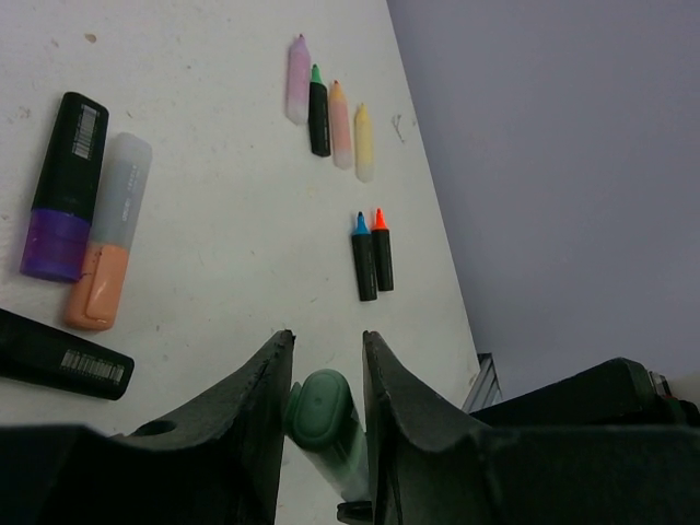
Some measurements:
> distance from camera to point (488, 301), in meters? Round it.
Roughly 0.78 m from the viewpoint.
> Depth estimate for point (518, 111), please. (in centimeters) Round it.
Depth: 68 cm.
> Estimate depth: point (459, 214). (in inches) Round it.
Around 30 in.
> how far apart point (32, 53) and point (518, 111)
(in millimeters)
Around 637 mm.
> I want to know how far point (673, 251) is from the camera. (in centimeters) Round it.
Estimated at 62 cm.
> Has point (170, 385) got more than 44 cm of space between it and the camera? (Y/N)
N
